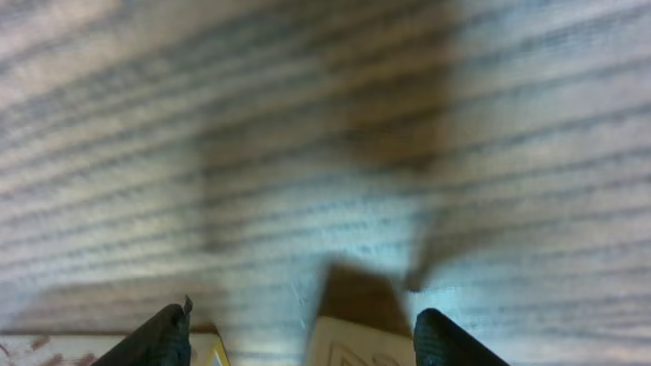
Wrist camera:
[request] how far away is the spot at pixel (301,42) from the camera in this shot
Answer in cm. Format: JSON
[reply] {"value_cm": 8}
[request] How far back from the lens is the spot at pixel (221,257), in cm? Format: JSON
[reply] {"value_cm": 11}
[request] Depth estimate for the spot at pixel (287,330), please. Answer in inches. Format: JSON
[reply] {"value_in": 5}
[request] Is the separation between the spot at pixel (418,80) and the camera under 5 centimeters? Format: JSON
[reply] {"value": false}
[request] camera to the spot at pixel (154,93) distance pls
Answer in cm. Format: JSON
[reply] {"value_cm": 9}
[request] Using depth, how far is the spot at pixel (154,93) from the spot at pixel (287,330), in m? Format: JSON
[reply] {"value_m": 0.08}
